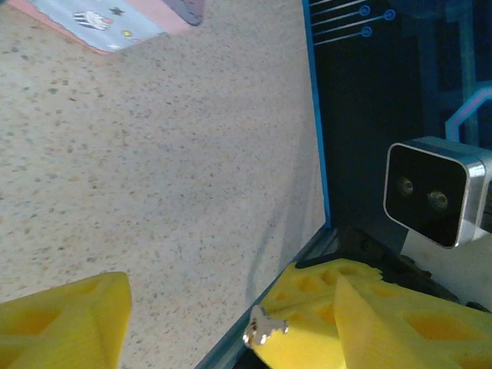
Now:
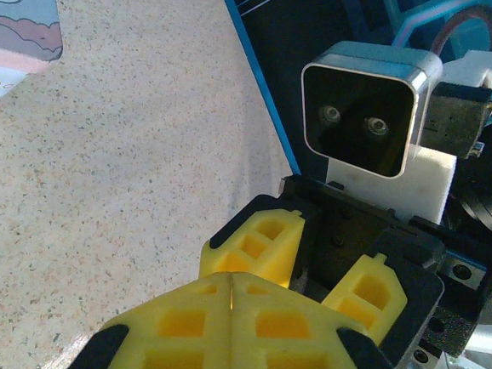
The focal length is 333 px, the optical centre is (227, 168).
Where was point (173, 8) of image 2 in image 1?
[264, 19]
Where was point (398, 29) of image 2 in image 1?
[469, 96]
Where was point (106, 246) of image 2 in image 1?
[162, 226]
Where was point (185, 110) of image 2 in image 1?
[253, 116]
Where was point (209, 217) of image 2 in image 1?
[250, 227]
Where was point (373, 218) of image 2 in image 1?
moved
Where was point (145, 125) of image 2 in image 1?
[219, 119]
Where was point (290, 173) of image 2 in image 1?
[322, 208]
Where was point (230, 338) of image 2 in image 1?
on the gripper
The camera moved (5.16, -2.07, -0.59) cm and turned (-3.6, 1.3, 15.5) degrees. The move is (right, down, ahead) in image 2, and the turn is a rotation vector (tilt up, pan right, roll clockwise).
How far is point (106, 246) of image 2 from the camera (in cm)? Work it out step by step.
Same point in image 1: (162, 226)
Lens distortion: small
With the camera's turn undone = (162, 226) rotated by (3.6, -1.3, -15.5) degrees = (170, 221)
Parallax in x = 170 - 106 = 64 px
Pixels from centre = 170 - 227 = -57 px
Depth = (focal length * move right - pixels from centre * move ahead) / parallax = (333 * 5.16 - (-57) * (-0.59)) / 64 = (1718.28 - 33.63) / 64 = 1684.65 / 64 = 26.3 cm
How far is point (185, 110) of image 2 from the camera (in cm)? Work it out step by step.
Same point in image 1: (253, 116)
Lens distortion: small
With the camera's turn undone = (253, 116) rotated by (3.6, -1.3, -15.5) degrees = (228, 91)
Parallax in x = 228 - 185 = 43 px
Pixels from centre = 228 - 227 = 1 px
Depth = (focal length * move right - pixels from centre * move ahead) / parallax = (333 * 5.16 - 1 * (-0.59)) / 43 = (1718.28 - (-0.59)) / 43 = 1718.87 / 43 = 40.0 cm
